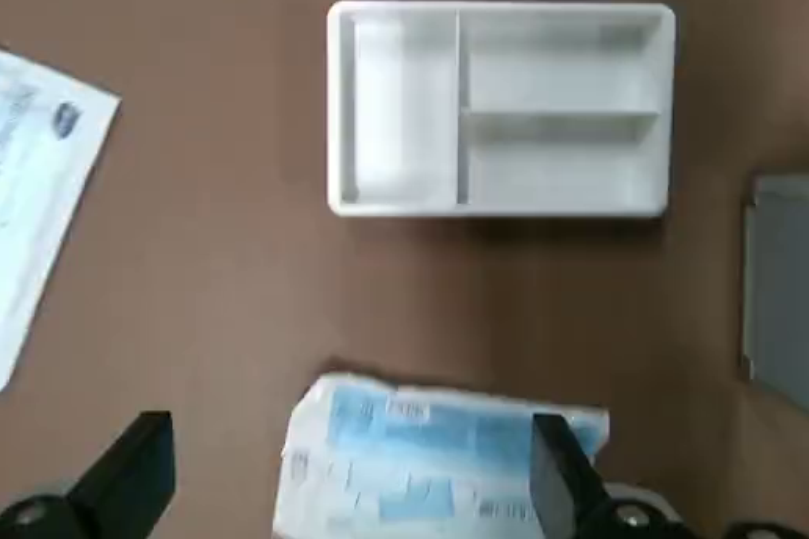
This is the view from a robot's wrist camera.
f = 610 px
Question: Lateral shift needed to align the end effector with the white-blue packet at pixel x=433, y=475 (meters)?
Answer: I'd say 0.038 m right.

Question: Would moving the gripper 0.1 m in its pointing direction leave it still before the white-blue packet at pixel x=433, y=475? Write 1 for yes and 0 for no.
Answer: 1

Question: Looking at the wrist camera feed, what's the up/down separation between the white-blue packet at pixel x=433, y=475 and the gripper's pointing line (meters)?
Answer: That's 0.179 m down, gripper frame.

